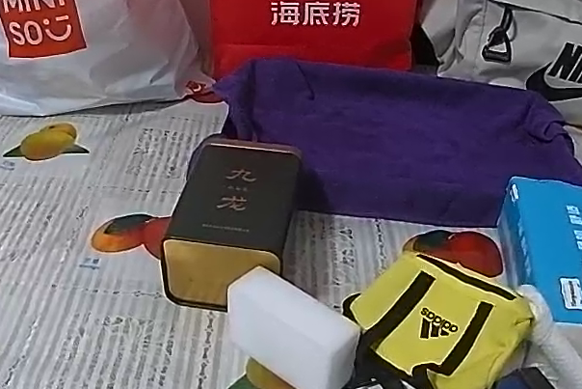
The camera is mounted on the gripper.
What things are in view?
A dark tin, a white block, a small yellow bag, a purple cloth, a blue box and several larger bags sit on a fruit-patterned tablecloth.

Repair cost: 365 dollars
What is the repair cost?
365 dollars

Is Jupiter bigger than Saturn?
Yes, Jupiter is bigger than Saturn.

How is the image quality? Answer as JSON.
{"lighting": "adequate indoor light", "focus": "slightly soft", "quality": "somewhat grainy, but objects are recognizable"}

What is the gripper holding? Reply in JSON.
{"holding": null, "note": "no object is clearly being gripped"}

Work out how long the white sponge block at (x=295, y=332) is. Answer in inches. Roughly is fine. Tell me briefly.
Roughly 4 inches.

